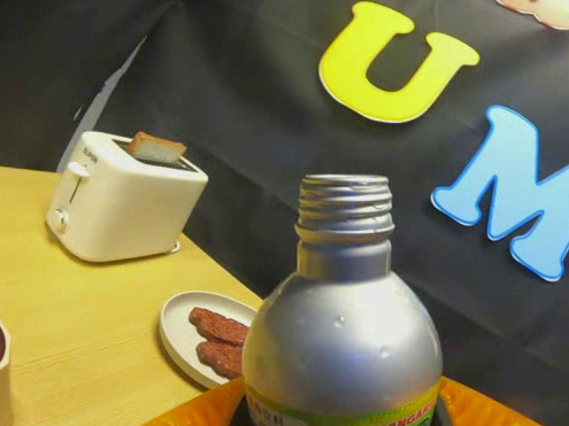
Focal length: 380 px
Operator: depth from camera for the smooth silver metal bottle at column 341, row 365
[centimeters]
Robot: 8.4 cm.
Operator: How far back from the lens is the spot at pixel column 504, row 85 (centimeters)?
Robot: 60.8 cm.
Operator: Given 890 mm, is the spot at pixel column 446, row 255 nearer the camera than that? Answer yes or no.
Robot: Yes.
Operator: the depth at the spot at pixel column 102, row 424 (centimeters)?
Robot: 23.3 cm.
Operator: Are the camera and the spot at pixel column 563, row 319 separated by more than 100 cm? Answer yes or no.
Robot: No.
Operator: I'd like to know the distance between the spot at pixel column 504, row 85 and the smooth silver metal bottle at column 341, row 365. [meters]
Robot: 0.743 m.
